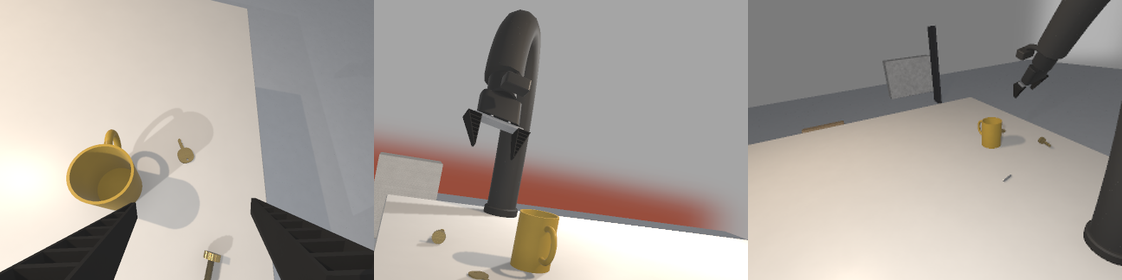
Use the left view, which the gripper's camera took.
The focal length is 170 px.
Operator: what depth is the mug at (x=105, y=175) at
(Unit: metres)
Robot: ~0.274m
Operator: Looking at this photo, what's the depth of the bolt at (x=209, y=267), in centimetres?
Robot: ~22.5cm
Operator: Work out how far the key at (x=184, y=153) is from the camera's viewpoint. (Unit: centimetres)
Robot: ~30.8cm
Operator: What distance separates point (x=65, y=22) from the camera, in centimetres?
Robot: ~41.3cm
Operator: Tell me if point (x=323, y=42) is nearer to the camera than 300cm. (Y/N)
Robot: Y
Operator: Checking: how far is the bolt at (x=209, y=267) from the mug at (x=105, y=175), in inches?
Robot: ~8.1in
